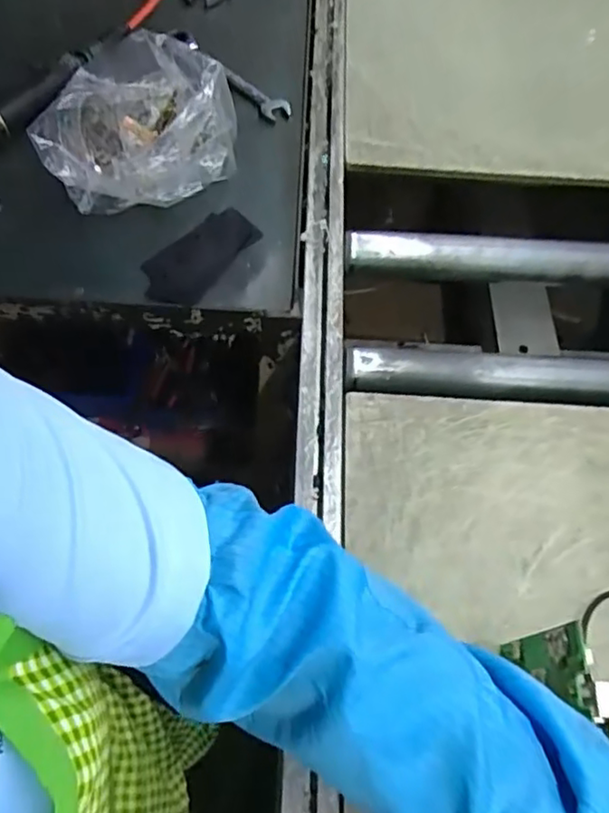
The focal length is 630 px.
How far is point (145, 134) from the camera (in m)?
0.60
